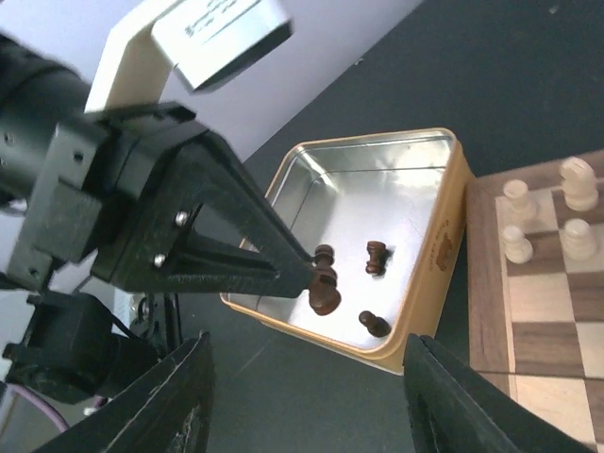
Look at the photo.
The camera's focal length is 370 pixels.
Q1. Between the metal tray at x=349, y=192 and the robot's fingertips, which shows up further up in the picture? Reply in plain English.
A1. In the picture, the metal tray at x=349, y=192 appears further up.

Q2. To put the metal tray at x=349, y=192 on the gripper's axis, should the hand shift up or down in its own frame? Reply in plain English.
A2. Shift down.

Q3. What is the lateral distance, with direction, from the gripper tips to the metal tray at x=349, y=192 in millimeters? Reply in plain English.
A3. Around 46 mm right.

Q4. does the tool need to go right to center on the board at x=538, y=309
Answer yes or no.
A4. yes

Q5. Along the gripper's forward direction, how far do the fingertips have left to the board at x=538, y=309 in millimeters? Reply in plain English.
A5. 101 mm forward.

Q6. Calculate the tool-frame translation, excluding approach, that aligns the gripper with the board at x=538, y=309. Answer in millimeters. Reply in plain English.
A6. Move 135 mm right and 64 mm down.

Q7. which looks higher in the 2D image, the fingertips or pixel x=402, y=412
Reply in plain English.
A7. In the 2D image, the fingertips appear higher than pixel x=402, y=412.

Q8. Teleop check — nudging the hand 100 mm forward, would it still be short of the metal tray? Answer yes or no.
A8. yes

